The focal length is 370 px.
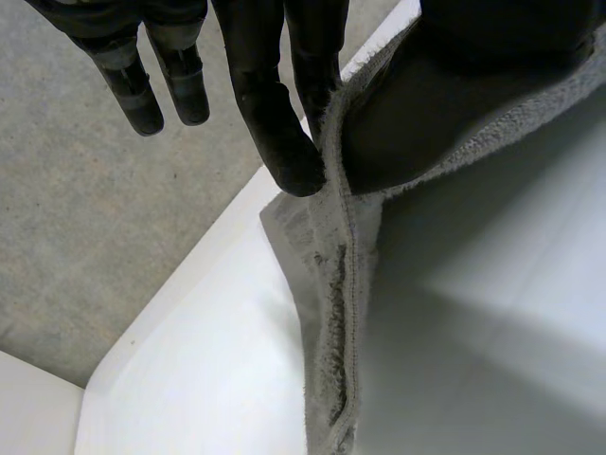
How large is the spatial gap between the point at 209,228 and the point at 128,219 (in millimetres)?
131

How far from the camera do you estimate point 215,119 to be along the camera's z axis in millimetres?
633

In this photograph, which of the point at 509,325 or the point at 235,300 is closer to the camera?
the point at 509,325

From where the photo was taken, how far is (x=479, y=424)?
0.510ft

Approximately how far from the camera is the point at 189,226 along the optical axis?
2.103ft

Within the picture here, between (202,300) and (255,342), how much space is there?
0.17 metres

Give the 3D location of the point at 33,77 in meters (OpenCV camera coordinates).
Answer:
(-0.379, -0.215, 0.516)

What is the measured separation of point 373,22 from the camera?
737 mm

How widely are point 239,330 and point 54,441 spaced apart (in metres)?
0.31

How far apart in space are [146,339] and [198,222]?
0.708 feet

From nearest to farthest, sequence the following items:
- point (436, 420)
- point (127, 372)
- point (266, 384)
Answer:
point (436, 420) → point (266, 384) → point (127, 372)

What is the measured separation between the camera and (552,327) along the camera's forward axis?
159mm

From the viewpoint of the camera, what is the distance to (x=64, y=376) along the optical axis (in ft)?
1.93

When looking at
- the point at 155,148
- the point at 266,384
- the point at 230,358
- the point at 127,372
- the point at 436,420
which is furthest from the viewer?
the point at 155,148

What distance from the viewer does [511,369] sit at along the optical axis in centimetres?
16.0

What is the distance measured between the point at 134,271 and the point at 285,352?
427mm

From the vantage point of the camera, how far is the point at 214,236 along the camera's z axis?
1.958 feet

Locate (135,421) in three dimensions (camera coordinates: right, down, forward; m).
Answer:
(-0.175, 0.199, 0.384)

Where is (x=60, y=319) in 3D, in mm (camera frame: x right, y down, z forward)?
(-381, 140, 576)

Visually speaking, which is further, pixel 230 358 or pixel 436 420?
pixel 230 358

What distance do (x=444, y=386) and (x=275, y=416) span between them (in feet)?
0.40

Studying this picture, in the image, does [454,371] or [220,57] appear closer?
[454,371]

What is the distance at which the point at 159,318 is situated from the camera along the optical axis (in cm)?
52.9
